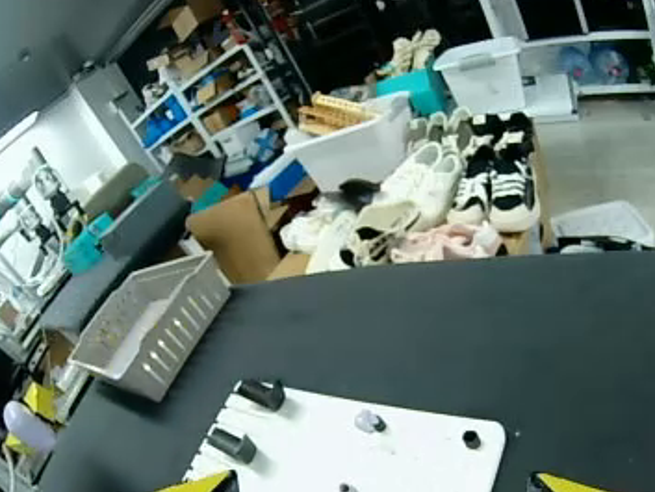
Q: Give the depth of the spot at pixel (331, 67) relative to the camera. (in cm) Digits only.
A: 377.0
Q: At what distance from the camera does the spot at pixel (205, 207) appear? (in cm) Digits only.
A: 322.4
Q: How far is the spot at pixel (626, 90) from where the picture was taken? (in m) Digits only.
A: 2.053
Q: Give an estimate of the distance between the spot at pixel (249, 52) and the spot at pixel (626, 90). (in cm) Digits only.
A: 304.6
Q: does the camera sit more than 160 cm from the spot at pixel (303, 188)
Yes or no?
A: Yes.
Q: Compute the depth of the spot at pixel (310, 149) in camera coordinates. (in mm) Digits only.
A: 1319
